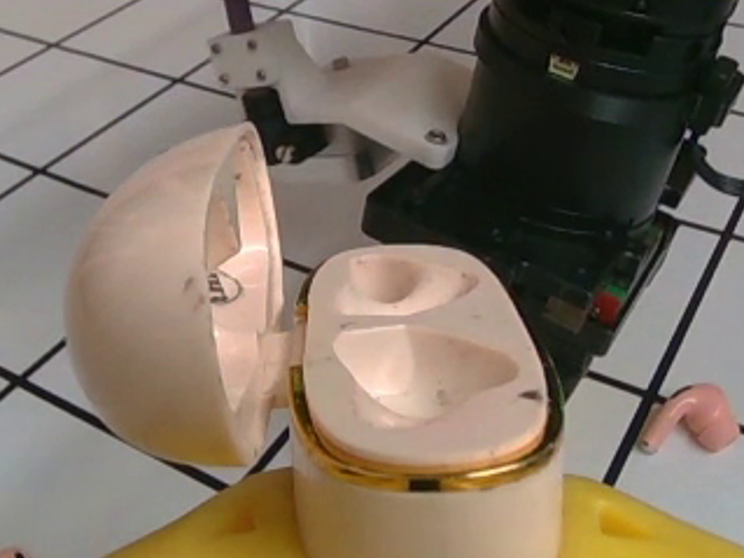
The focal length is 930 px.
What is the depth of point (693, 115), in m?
0.222
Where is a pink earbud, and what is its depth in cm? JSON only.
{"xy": [698, 405], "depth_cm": 29.3}
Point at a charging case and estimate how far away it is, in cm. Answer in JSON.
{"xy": [413, 381], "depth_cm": 8.4}
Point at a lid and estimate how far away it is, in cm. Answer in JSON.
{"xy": [176, 281], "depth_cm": 6.9}
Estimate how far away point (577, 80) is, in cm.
21.1
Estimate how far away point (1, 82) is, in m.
0.520
